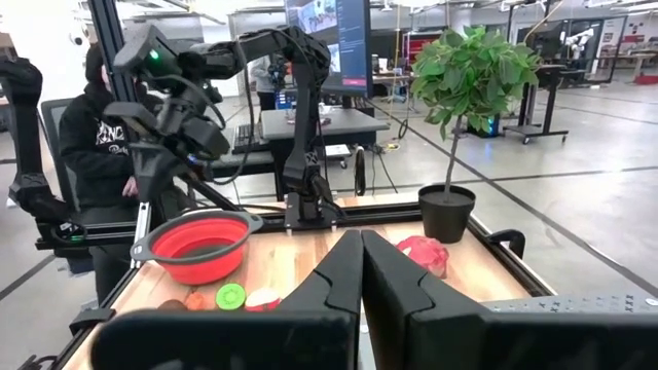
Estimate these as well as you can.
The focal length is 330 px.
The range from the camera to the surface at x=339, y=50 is 119.4 centimeters.
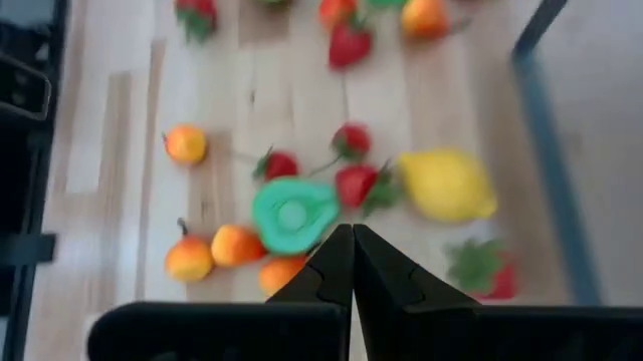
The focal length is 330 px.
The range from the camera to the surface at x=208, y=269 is 22.8 centimeters.
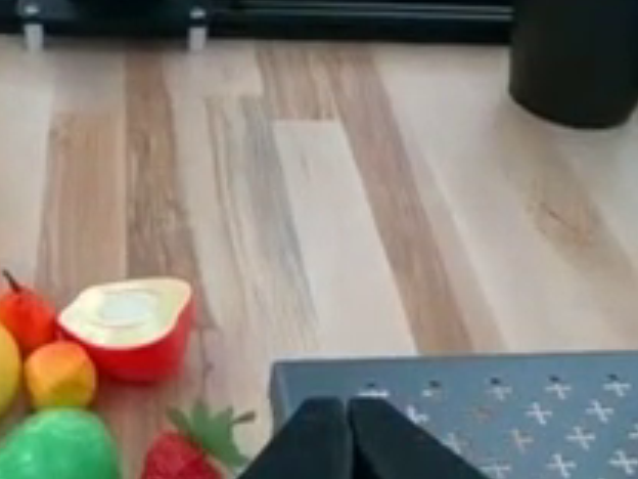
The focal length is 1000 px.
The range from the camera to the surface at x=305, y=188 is 55.6 centimeters.
